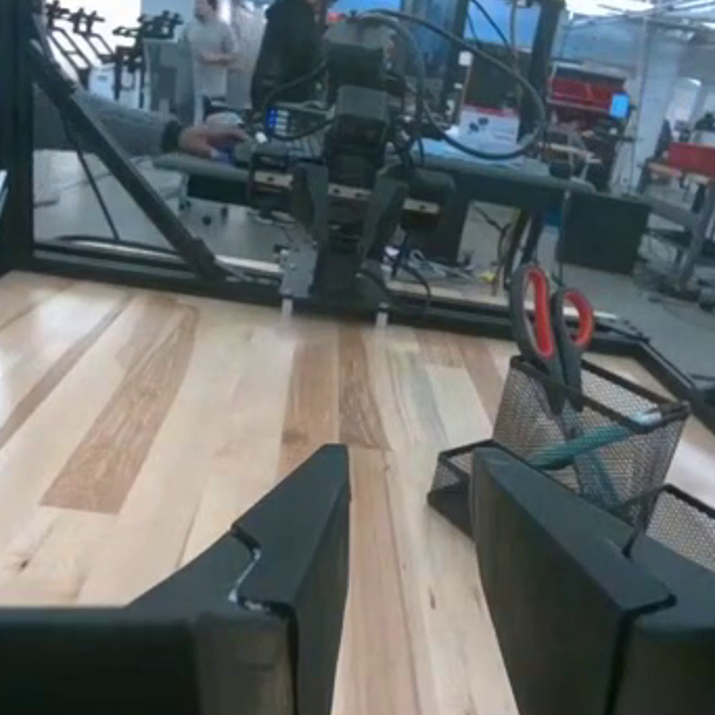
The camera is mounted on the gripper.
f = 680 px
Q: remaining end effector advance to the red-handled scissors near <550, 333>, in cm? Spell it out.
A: thirty-one centimetres
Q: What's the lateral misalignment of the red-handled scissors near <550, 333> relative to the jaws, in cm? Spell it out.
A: twelve centimetres to the right
